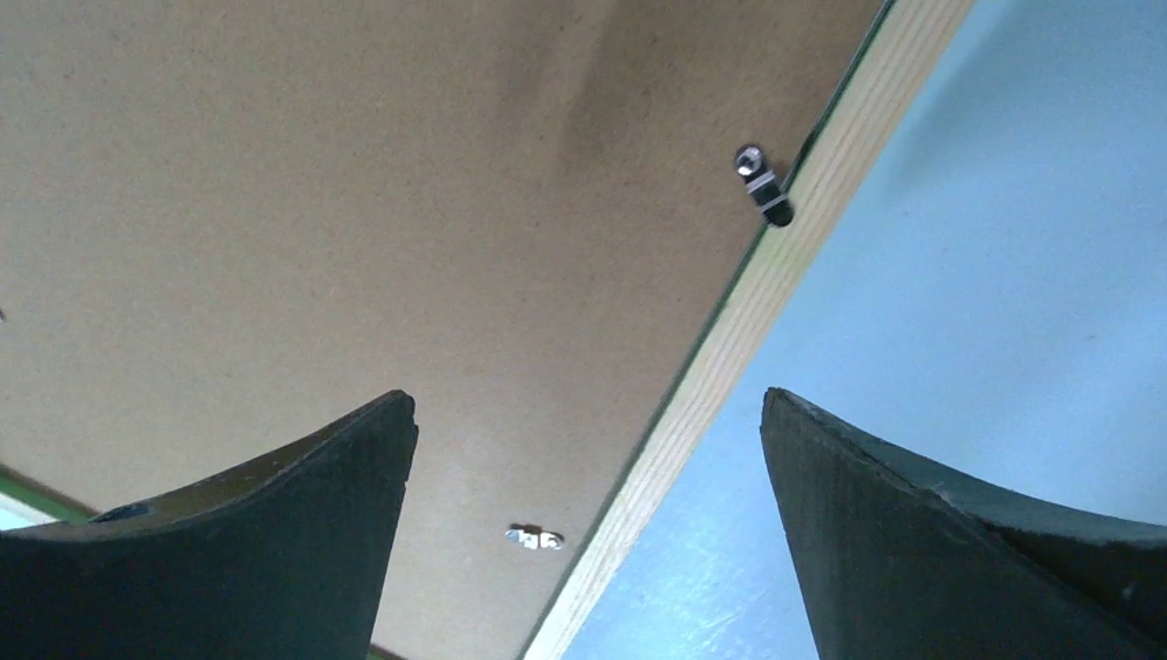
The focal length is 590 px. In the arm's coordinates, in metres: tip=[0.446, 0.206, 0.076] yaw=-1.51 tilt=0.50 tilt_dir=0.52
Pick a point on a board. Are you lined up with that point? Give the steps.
Board: pixel (346, 208)
Going straight down, the gripper lands at: (622, 324)
Error right in the image ≈ -0.092 m
Error up in the image ≈ 0.034 m
Image right, in the arm's axes = (cos(yaw), sin(yaw)) = (cos(-1.51), sin(-1.51)) = (0.061, -0.998)
Image up, in the arm's axes = (-sin(yaw), cos(yaw)) = (0.998, 0.061)
Move = error right * image right + error up * image up = -0.092 * (0.061, -0.998) + 0.034 * (0.998, 0.061) = (0.028, 0.094) m
New position = tip + move = (0.446, 0.206) + (0.028, 0.094) = (0.474, 0.300) m
Distance to move = sqrt(0.028^2 + 0.094^2) = 0.098 m
Lined up (within 0.02 m)? 0.098 >= 0.02, so no
